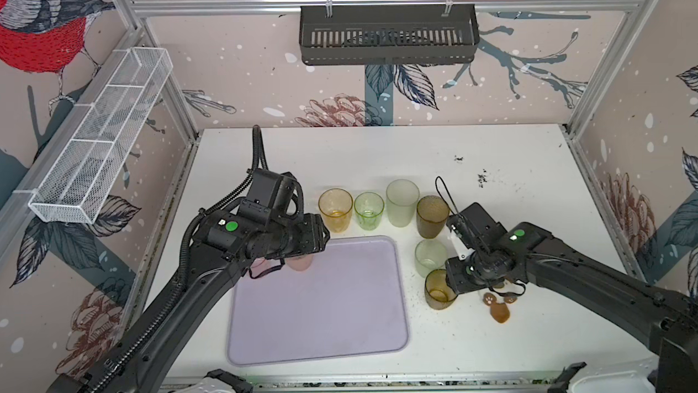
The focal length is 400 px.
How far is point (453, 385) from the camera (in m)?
0.80
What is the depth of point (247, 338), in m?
0.84
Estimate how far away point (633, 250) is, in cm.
100.8
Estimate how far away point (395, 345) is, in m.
0.83
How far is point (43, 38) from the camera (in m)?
0.72
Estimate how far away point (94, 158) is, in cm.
75.2
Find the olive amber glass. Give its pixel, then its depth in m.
(438, 294), 0.898 m
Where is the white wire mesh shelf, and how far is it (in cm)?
(67, 195), 69.7 cm
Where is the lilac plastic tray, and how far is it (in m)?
(352, 299), 0.891 m
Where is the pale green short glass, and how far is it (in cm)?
(429, 254), 93.6 cm
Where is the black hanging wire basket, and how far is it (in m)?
(330, 34), 0.952 m
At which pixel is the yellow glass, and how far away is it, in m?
(334, 203), 0.980 m
